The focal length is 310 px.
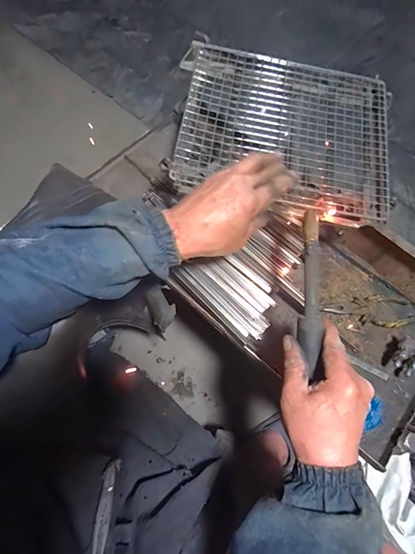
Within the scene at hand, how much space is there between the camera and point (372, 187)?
1.381 feet

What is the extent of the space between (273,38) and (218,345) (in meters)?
1.228

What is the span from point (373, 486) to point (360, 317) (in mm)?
302

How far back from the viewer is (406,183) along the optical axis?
102.6cm

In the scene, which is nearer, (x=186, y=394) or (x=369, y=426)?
(x=369, y=426)

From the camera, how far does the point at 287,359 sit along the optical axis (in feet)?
1.065

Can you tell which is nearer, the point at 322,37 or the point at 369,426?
the point at 369,426

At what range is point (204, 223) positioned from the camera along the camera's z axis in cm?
32.2

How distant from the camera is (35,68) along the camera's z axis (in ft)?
3.844

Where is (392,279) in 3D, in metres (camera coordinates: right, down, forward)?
(0.348, 0.005, 0.586)

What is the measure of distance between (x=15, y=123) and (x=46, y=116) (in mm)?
173

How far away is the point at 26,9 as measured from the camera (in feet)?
4.027

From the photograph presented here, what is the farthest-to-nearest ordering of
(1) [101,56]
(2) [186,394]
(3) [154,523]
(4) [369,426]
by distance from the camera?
(1) [101,56] > (2) [186,394] > (4) [369,426] > (3) [154,523]

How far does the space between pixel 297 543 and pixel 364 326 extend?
327 mm

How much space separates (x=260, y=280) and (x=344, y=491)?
26.6 cm

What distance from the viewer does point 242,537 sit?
0.923 feet

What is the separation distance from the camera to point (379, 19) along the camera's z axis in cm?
132.3

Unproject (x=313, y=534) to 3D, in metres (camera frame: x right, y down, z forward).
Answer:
(0.086, 0.207, 0.251)

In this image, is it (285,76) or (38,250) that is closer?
(38,250)

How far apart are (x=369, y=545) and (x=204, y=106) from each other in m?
0.515

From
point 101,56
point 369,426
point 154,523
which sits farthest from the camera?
point 101,56

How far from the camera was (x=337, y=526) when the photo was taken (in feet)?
0.827

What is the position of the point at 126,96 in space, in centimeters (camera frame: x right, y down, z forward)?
(-29.5, -65.7, 113.7)
